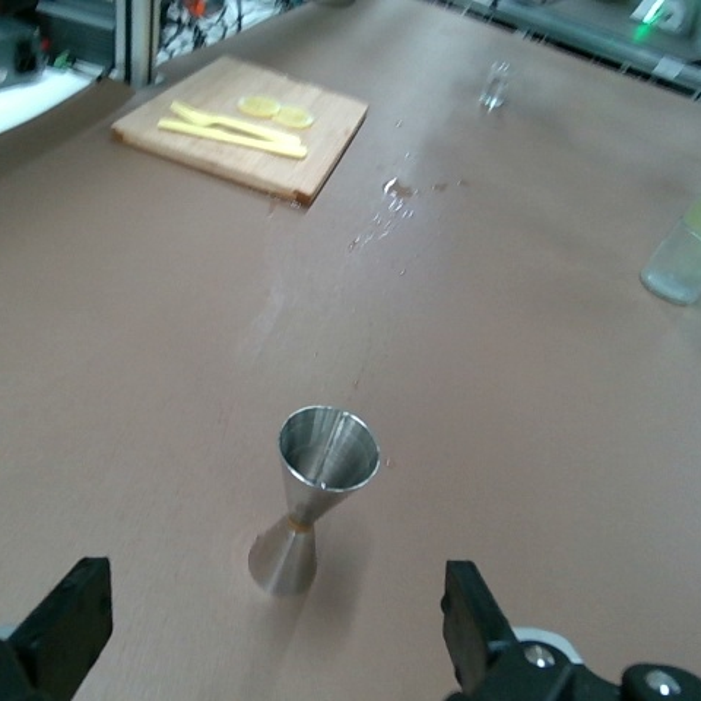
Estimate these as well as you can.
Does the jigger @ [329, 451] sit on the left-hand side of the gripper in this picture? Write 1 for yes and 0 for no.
0
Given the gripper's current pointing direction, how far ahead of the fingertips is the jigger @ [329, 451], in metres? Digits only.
0.118
